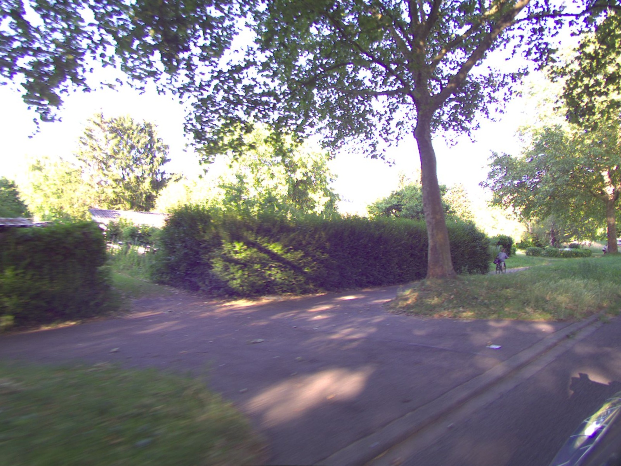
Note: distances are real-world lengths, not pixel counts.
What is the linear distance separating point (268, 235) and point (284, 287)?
6.13 feet

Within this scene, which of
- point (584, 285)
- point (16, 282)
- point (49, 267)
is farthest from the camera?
point (584, 285)

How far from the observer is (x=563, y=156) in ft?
91.1

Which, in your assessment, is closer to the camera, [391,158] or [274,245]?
[274,245]

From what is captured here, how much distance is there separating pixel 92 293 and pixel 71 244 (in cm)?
129

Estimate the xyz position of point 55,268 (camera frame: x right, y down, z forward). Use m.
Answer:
(-5.93, 0.80, 8.62)

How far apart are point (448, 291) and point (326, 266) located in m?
5.03

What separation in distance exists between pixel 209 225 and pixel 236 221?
0.89 m

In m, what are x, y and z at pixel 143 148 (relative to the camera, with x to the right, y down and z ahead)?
(-26.47, -12.96, 59.51)

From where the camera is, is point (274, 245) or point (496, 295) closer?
point (496, 295)

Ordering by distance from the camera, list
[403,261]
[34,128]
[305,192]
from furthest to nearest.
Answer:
[305,192]
[403,261]
[34,128]

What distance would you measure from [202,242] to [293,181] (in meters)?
45.5

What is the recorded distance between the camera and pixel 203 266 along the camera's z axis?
41.7 feet

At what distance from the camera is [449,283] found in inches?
413

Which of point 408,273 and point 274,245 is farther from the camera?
point 408,273

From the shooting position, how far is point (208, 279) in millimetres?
12667

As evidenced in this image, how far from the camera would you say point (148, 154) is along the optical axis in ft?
190

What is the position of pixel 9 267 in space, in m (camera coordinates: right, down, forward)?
(-6.54, 0.73, 7.97)

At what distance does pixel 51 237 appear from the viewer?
8.77 meters

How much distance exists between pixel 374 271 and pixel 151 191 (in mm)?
51491

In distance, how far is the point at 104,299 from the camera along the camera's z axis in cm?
1003

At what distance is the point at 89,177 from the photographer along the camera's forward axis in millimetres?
58722

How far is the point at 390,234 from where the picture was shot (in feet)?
55.6
